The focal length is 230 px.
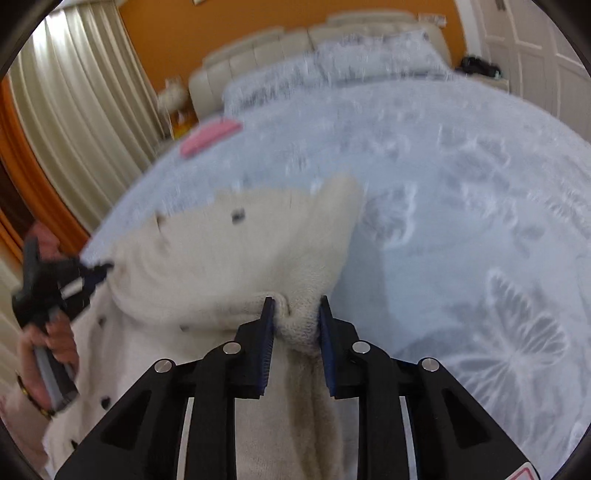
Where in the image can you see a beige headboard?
[280, 40]

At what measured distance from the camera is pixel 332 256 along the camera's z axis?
0.152m

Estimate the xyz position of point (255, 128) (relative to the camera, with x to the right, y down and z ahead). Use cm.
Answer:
(-12.3, -35.3, 60.2)

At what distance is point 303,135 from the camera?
0.436 metres

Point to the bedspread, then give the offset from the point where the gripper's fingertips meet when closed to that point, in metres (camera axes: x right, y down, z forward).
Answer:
(461, 184), offset (0.190, -0.111, 0.079)

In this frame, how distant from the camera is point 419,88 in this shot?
22.19 inches

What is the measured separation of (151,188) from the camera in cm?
56.5

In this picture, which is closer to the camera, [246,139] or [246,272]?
[246,272]

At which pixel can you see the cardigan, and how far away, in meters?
[229, 251], 0.231 meters

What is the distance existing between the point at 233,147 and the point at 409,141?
0.420 metres

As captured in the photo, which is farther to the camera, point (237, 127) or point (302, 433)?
point (237, 127)

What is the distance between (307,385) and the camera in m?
0.128

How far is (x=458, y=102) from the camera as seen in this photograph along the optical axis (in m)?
0.409

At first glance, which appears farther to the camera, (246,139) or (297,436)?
(246,139)

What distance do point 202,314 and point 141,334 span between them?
10.7 centimetres

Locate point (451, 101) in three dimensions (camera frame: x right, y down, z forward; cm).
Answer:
(42.7, -40.8, 42.5)

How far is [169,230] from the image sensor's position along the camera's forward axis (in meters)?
0.302

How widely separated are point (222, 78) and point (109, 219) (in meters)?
1.161

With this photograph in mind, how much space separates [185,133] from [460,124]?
1.670m

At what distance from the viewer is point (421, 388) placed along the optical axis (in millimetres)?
58
